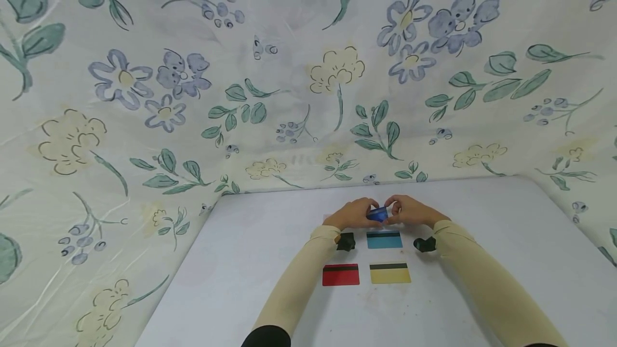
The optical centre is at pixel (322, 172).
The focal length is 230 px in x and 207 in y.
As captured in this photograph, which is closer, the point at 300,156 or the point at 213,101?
the point at 213,101

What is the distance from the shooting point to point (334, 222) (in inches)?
21.89

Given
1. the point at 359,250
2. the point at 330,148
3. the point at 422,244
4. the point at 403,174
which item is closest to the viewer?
the point at 422,244

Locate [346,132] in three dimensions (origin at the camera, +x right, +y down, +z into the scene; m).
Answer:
(0.063, -0.117, 0.617)

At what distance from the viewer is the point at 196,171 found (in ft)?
2.14

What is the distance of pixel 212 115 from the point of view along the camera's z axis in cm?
58.8

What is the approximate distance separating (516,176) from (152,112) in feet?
3.15

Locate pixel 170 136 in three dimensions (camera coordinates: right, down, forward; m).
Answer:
(-0.359, -0.093, 0.552)

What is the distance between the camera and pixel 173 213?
61.9cm

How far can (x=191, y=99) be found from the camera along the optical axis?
53.8 cm

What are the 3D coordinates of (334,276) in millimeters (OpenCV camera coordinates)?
(28, 270, 546)

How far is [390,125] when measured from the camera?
612 mm

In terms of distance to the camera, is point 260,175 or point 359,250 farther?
point 260,175

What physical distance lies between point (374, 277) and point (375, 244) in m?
0.09

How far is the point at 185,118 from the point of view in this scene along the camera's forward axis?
55.2 cm

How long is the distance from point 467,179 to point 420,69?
0.40m

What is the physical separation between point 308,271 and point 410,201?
1.008 ft

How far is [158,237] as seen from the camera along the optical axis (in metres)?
0.58

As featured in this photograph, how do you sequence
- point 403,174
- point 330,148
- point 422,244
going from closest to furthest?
point 422,244 → point 330,148 → point 403,174

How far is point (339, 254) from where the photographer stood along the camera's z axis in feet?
1.91

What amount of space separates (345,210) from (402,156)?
252mm

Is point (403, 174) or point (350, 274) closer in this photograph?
point (350, 274)

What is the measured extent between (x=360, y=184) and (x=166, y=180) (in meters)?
0.55
